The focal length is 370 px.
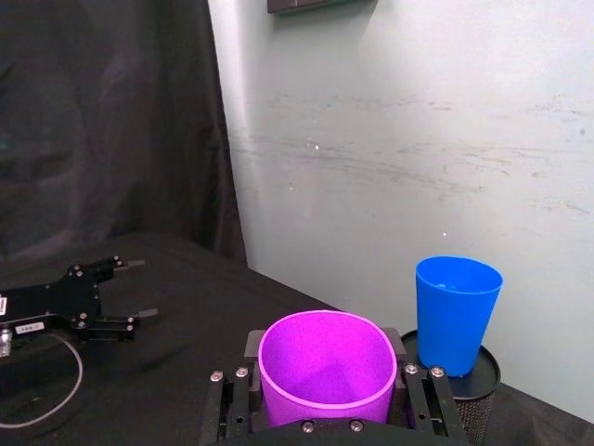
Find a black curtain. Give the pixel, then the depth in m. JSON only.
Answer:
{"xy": [103, 122], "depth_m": 0.739}

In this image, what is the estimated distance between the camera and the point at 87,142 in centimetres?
73.7

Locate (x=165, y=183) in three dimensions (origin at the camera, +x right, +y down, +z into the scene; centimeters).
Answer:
(-30.5, -9.3, 85.1)

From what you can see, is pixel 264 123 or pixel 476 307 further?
pixel 264 123

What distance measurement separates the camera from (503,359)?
0.715 metres

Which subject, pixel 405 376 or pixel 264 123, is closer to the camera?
pixel 405 376

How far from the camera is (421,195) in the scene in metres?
0.732

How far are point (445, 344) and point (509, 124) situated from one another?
468 mm

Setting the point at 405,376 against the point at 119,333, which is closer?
the point at 405,376

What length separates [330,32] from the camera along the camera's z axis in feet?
2.507

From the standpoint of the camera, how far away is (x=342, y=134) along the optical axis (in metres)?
0.815

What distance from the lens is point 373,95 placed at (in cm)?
74.1

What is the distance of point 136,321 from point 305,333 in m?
0.274

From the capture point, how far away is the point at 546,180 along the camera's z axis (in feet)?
1.911

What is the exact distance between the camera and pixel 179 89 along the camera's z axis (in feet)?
2.706

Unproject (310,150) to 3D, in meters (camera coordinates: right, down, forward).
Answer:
(0.034, -0.178, 0.887)

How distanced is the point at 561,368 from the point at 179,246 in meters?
0.769

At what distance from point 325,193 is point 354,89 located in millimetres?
251
